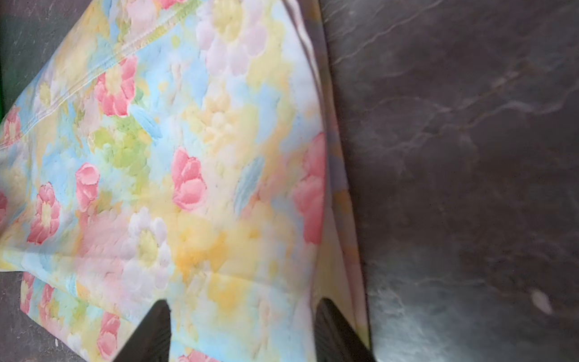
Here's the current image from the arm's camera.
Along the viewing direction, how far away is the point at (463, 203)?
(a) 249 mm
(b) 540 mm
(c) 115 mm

c

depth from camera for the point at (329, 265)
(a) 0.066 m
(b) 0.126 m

b

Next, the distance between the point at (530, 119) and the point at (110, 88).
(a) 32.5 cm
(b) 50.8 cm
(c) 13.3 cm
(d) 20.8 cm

d

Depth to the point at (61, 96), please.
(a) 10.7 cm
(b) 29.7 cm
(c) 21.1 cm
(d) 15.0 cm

c

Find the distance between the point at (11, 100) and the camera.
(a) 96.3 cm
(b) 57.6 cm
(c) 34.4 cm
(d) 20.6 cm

c

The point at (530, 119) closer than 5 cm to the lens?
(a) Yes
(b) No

b

